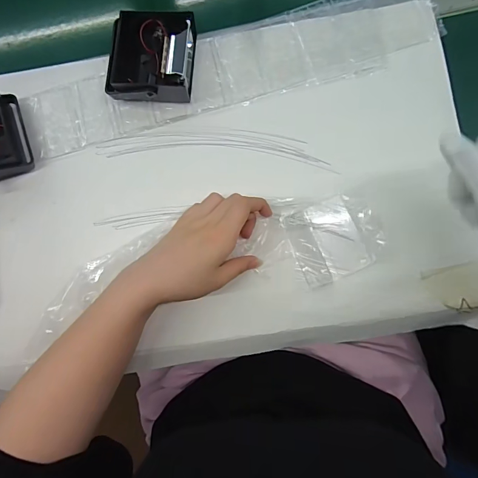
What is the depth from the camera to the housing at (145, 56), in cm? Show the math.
Edge pixels: (152, 11), (152, 101)
Actual size across the view ≈ 9.9 cm
Size in the image = 101 − 11 = 90 px
Focal length ≈ 360 px
Distance from the camera = focal length × actual size / size in the image = 360 × 9.9 / 90 = 39.6 cm
